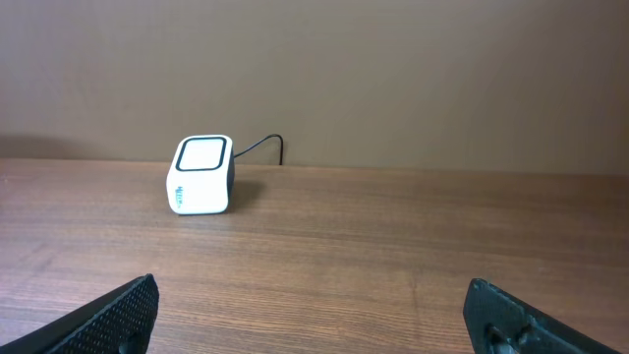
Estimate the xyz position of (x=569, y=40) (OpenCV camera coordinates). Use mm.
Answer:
(400, -210, 490)

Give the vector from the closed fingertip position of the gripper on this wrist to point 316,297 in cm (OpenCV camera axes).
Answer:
(0.6, 9.2, 23.8)

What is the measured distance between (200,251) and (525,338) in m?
0.389

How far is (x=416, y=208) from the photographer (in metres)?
0.488

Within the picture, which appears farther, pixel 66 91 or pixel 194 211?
pixel 66 91

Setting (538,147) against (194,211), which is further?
(538,147)

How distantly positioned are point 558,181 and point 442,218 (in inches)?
10.79

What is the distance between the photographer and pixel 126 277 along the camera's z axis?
0.365 meters

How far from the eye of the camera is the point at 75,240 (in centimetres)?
43.0

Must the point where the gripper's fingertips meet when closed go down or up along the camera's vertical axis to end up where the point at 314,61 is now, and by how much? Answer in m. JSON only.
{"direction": "up", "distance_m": 0.233}

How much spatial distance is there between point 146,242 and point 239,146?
27.4 cm

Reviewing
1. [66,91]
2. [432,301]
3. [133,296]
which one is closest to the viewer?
[133,296]

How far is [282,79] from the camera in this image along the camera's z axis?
0.572 metres

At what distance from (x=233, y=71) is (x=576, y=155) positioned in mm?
637

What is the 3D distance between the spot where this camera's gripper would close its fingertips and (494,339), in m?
0.050

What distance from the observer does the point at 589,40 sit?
1.597ft

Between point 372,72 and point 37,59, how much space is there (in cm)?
64.1

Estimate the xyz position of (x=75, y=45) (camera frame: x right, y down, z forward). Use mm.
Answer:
(-443, -244, 591)

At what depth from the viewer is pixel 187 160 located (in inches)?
19.28

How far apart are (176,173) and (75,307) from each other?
0.206 meters

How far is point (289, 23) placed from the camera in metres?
0.529

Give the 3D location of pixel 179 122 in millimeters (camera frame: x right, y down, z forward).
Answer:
(-264, -107, 635)

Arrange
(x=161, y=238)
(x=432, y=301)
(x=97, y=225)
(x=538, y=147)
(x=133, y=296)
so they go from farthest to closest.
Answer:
(x=538, y=147) → (x=97, y=225) → (x=161, y=238) → (x=432, y=301) → (x=133, y=296)

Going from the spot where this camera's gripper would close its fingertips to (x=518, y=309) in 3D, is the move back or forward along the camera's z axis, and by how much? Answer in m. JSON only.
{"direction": "back", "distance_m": 0.022}

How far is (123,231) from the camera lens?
447 millimetres

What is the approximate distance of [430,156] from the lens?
60.3 centimetres

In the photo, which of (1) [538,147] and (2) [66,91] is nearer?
(1) [538,147]
